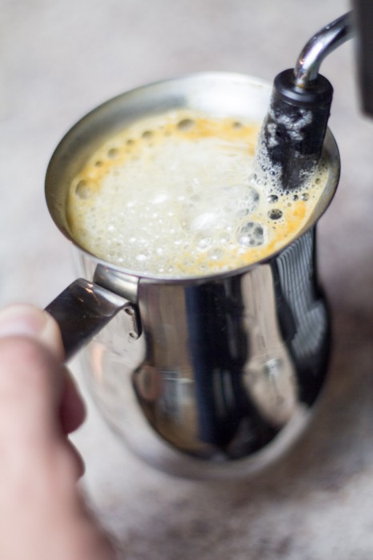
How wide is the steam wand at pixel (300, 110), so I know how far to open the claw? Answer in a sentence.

My estimate is 1.6 cm.

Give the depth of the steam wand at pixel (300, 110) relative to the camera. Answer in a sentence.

The steam wand at pixel (300, 110) sits about 27.0 cm away.

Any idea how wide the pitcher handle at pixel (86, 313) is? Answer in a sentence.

My estimate is 1.4 cm.

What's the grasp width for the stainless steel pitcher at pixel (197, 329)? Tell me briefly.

Just about 7.6 cm.

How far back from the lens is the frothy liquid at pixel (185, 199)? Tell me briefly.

Looks like 30.7 cm.

